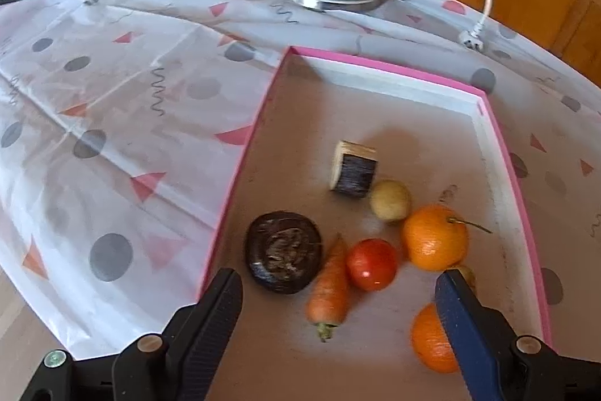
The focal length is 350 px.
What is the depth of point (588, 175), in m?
0.33
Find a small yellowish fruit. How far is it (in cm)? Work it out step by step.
Pixel: (389, 200)
Edges: (381, 182), (400, 220)
Span in the image = sqrt((400 - 381)^2 + (220 - 182)^2) = 42 px
True span ≈ 2.7 cm
Distance = focal length * true span / span in the image = 350 * 2.7 / 42 = 22.5 cm
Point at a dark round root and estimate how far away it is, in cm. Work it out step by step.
Pixel: (283, 251)
Edges: (283, 211), (283, 294)
Span in the image = 294 - 211 = 83 px
True span ≈ 4.4 cm
Distance = focal length * true span / span in the image = 350 * 4.4 / 83 = 18.6 cm
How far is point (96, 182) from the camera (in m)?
0.20
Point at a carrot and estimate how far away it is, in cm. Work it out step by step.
Pixel: (331, 287)
Edges: (313, 283), (349, 293)
Span in the image = sqrt((349 - 313)^2 + (293 - 283)^2) = 37 px
True span ≈ 1.9 cm
Distance = focal length * true span / span in the image = 350 * 1.9 / 37 = 18.0 cm
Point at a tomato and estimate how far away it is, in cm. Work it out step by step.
Pixel: (372, 263)
Edges: (345, 264), (399, 264)
Span in the image = 399 - 345 = 54 px
True span ≈ 2.9 cm
Distance = focal length * true span / span in the image = 350 * 2.9 / 54 = 18.8 cm
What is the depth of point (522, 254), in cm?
20.4
